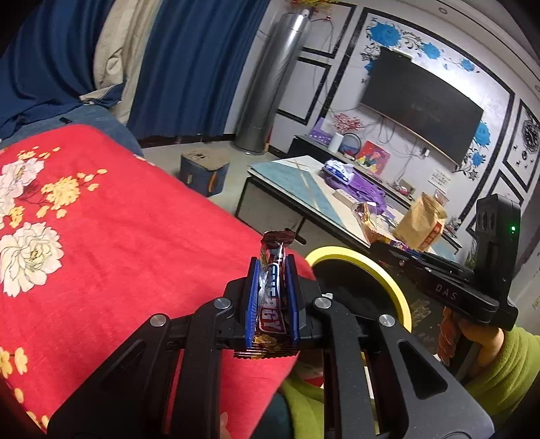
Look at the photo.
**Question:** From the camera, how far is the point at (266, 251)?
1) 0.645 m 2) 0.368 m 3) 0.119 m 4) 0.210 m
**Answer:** 3

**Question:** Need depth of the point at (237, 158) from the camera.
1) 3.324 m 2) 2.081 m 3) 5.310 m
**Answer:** 2

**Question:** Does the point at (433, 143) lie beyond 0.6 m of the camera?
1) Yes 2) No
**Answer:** 1

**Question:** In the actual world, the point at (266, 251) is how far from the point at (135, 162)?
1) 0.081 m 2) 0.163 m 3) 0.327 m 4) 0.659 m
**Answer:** 3

